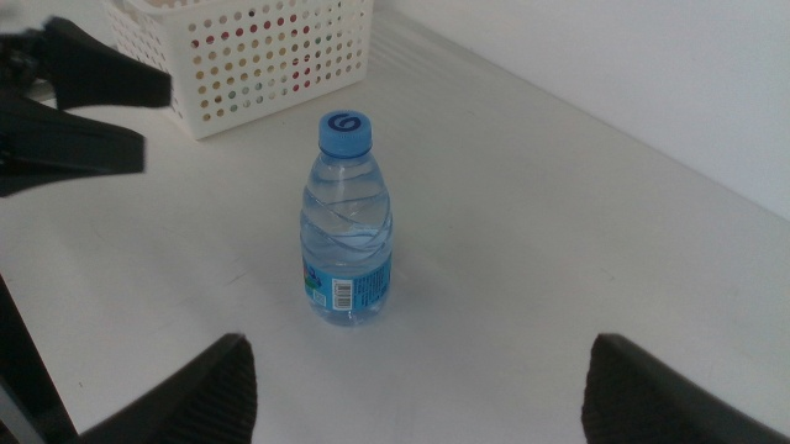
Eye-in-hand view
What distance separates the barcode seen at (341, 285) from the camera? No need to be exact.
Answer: 15 inches
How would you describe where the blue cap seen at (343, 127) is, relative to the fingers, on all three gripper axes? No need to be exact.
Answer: Left: 1 inch, up: 0 inches, forward: 9 inches
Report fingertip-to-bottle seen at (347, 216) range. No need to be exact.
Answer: 9 inches
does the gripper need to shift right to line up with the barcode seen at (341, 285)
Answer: No
